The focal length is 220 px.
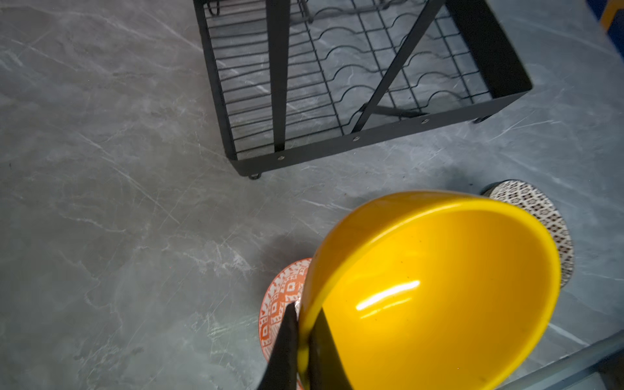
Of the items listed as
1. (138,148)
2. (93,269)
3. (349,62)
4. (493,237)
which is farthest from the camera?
(349,62)

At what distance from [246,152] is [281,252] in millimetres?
140

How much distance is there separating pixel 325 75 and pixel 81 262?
1.341 feet

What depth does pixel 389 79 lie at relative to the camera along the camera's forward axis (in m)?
0.184

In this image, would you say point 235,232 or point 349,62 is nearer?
point 235,232

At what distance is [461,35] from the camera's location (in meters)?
0.365

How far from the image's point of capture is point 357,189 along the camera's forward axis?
0.316 meters

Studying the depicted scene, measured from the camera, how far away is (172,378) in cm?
24.9

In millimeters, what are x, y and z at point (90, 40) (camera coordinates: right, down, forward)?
(-330, -217, 335)

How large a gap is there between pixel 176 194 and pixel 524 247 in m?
0.336

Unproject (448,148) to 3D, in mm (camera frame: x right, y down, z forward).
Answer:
(225, -63, 343)

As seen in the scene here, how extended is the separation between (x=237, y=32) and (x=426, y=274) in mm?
407

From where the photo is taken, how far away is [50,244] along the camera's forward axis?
26.9 cm

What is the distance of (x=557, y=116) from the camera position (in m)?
0.374

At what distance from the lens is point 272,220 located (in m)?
0.297

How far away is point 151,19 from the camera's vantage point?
353 millimetres

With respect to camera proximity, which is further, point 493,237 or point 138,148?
point 138,148

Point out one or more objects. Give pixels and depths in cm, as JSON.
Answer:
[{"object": "yellow bowl", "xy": [439, 290], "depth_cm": 12.8}, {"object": "dish rack", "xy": [354, 141], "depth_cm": 28.7}]
